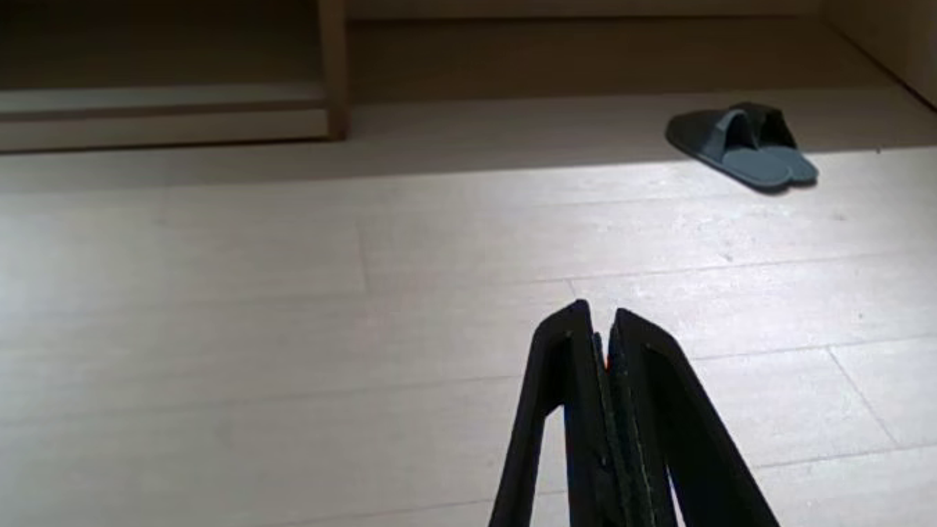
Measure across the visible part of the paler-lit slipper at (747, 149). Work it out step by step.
Physical size ≈ 23.4 cm
Edge pixels: (680, 115), (791, 172)
Size in pixels = √((791 - 680)² + (172 - 115)²) = 125 px
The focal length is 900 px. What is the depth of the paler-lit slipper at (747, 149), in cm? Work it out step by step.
Distance = focal length × physical size / size in pixels = 900 × 23.4 / 125 = 168.5 cm
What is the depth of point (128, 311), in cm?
116.4
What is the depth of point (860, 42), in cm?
202.7
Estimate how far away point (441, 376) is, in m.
1.116
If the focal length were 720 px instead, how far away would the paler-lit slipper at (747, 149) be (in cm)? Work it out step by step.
Distance = focal length × physical size / size in pixels = 720 × 23.4 / 125 = 134.8 cm
